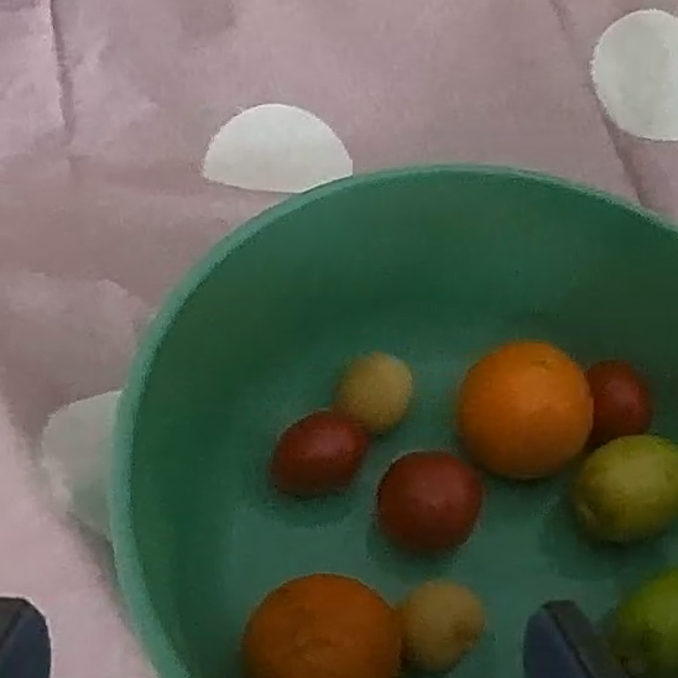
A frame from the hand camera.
Suppose the red round fruit @ column 427, row 495 and the red tomato @ column 619, row 390 switched positions. On which side of the red tomato @ column 619, row 390 would the red round fruit @ column 427, row 495 then be, right or left?
A) right
B) left
Answer:
A) right
In the picture, is moving to the red tomato @ column 619, row 390 from the centre a move away from or towards the right edge?
A) towards
B) away from
Answer:
A) towards
